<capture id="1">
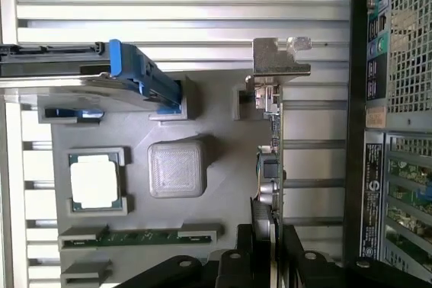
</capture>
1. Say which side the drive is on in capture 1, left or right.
Left
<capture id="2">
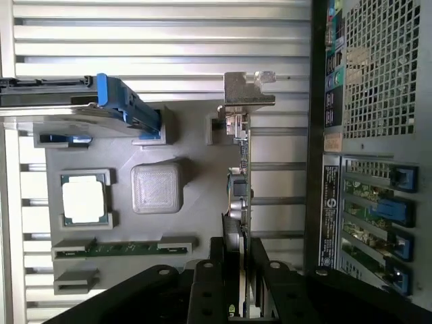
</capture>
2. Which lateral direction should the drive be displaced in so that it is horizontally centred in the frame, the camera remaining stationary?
Right
